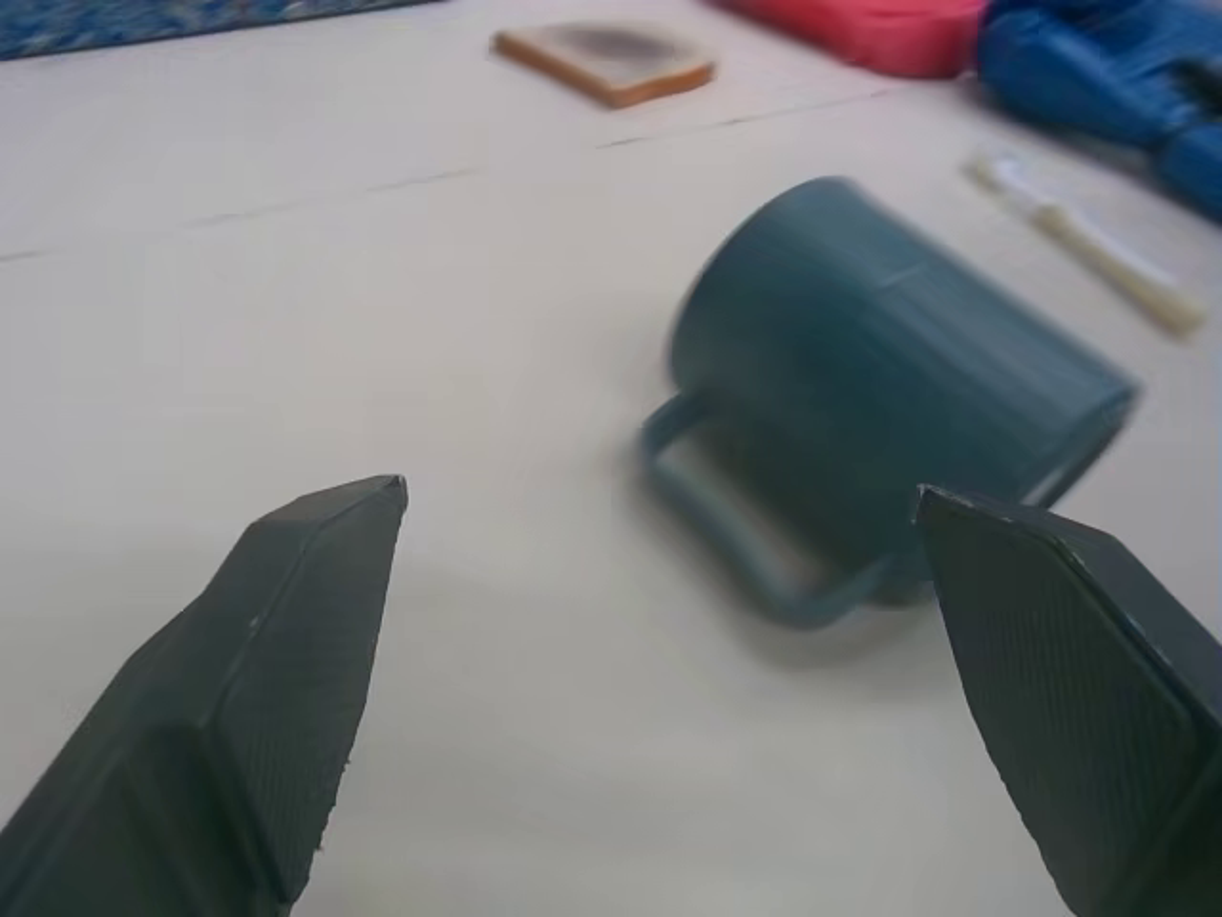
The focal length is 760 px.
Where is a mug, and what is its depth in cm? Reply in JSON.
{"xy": [850, 367], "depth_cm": 18.1}
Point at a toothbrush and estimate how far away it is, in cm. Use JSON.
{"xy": [1142, 281], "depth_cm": 35.3}
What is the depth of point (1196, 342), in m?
0.336
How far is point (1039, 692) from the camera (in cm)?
7.3
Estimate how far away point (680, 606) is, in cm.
19.2
